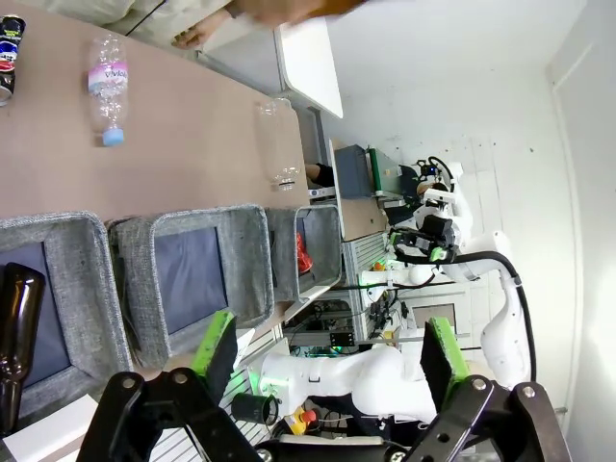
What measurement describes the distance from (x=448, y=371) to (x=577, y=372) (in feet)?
13.52

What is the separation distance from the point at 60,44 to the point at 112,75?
0.342 feet

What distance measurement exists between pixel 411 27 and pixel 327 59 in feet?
4.37

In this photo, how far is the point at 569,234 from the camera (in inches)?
110.05

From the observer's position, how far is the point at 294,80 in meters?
1.10

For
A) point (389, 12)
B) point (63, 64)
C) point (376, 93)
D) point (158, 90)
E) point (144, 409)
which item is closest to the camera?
point (144, 409)

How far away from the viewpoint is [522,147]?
114.73 inches

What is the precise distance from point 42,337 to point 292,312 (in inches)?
24.16

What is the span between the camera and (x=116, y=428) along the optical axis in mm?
73

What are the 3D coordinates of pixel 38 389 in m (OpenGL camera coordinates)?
(-0.319, -0.181, -0.295)

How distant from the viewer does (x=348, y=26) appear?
90.72 inches

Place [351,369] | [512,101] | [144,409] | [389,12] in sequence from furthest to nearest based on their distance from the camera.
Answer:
[512,101]
[389,12]
[351,369]
[144,409]

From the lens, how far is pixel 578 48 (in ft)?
6.42

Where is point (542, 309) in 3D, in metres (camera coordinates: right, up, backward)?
(2.429, -0.758, -2.993)

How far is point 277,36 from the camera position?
1.05 m

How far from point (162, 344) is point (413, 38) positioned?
9.313 ft

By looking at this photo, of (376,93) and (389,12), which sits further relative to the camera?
(376,93)

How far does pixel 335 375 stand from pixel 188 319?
499mm

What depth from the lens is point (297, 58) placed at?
45.18 inches

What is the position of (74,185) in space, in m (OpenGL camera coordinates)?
(-0.313, 0.068, -0.393)

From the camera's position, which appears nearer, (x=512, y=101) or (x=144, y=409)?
(x=144, y=409)

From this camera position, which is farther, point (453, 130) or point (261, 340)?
point (453, 130)

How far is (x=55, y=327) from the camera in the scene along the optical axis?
338 mm
